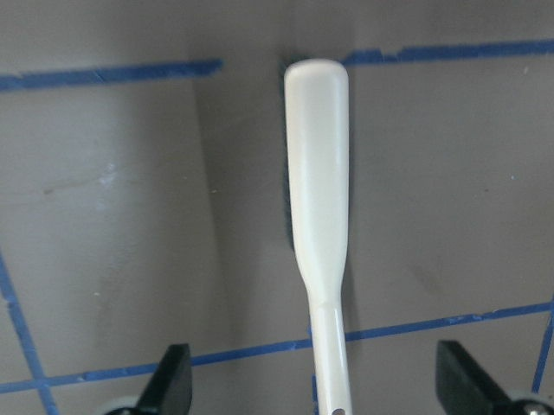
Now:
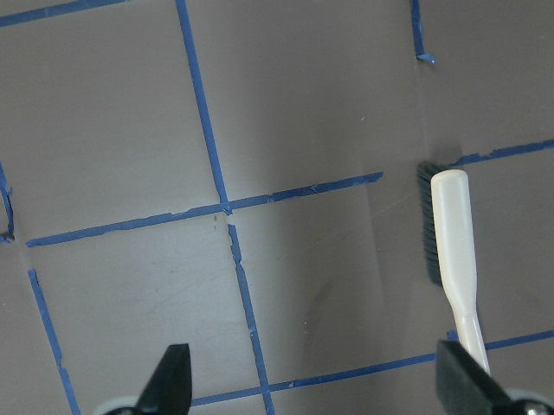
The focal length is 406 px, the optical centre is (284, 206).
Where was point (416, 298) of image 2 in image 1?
[269, 267]
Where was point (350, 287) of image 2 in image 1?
[167, 245]
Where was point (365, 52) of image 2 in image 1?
out of view
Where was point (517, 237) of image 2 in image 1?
[422, 189]
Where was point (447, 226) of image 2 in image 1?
[309, 162]
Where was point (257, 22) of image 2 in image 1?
out of view
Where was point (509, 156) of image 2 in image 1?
[426, 61]
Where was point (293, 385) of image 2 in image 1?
[84, 378]
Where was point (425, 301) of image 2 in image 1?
[282, 271]
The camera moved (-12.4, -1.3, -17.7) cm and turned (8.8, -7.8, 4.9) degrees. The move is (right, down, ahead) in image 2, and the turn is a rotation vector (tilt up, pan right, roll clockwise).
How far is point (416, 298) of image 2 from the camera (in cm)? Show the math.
Match in image 1: (269, 267)
Lens distortion: small
Without the rotation = (269, 267) rotated by (-8.8, 7.8, -4.9) degrees = (333, 332)
Disparity in x = 333 − 416 = -83 px
Pixels from centre = 333 − 284 = 49 px
Depth = (focal length × move right − pixels from centre × move ahead) / disparity = (406 × (-12.4) − 49 × (-17.7)) / (-83) = (-5034.4 − (-867.3)) / (-83) = -4167.1 / (-83) = 50.2 cm
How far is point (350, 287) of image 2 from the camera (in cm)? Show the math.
Match in image 1: (167, 245)
Lens distortion: small
Without the rotation = (167, 245) rotated by (-8.8, 7.8, -4.9) degrees = (229, 315)
Disparity in x = 229 − 350 = -121 px
Pixels from centre = 229 − 284 = -55 px
Depth = (focal length × move right − pixels from centre × move ahead) / disparity = (406 × (-12.4) − (-55) × (-17.7)) / (-121) = (-5034.4 − 973.5) / (-121) = -6007.9 / (-121) = 49.7 cm
